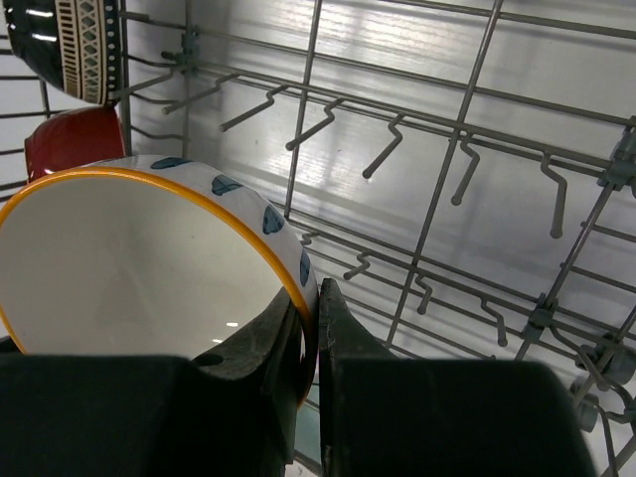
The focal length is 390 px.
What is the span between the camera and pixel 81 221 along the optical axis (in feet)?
0.469

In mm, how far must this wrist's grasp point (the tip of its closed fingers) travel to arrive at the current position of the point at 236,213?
55

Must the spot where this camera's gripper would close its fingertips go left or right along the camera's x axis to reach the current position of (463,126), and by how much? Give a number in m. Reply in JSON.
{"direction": "right", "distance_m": 0.094}

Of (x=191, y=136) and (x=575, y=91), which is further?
(x=191, y=136)

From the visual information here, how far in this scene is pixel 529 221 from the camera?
0.874 feet

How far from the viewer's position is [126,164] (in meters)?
0.109

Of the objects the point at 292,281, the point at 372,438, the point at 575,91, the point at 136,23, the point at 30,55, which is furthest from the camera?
the point at 136,23

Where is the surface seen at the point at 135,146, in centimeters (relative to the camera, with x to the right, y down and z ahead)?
(-19.6, -9.2, 40.1)

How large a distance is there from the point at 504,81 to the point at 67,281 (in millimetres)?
259

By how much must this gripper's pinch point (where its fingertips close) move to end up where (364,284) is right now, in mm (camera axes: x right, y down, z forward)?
(39, 24, 194)

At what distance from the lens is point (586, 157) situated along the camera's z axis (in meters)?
0.232

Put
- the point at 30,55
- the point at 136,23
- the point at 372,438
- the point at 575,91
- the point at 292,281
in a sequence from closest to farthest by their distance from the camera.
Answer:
1. the point at 372,438
2. the point at 292,281
3. the point at 575,91
4. the point at 30,55
5. the point at 136,23

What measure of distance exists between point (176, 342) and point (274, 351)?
111 mm

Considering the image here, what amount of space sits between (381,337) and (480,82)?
222mm

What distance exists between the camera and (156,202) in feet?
0.488

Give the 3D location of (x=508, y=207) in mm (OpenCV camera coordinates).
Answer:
(126, -20, 270)

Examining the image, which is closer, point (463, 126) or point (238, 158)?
point (463, 126)

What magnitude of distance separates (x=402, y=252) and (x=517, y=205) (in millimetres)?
91

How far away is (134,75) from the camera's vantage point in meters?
0.361

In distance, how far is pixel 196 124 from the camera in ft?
1.185

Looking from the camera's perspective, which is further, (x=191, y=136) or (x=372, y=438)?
(x=191, y=136)

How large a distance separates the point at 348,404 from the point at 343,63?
0.935 ft

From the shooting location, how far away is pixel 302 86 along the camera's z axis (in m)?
0.294

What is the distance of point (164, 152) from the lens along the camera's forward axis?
0.388 metres

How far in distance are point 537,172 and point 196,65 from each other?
0.275m

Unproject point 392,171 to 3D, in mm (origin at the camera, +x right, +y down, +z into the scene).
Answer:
(50, -49, 298)

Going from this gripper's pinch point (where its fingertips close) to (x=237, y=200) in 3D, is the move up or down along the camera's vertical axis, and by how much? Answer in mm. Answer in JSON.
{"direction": "up", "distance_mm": 29}
